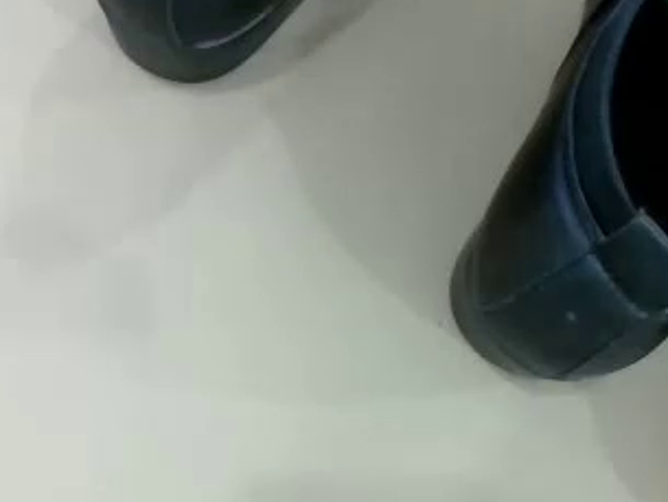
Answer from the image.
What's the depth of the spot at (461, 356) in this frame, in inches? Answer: It's 10.5 in away.
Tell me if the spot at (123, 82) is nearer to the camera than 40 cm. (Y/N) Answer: Y
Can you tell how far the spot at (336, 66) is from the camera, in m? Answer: 0.289 m.
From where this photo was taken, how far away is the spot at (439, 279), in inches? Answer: Depth: 10.7 in.
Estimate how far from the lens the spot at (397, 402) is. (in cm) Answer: Around 25.9 cm.
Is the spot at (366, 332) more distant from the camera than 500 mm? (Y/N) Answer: N
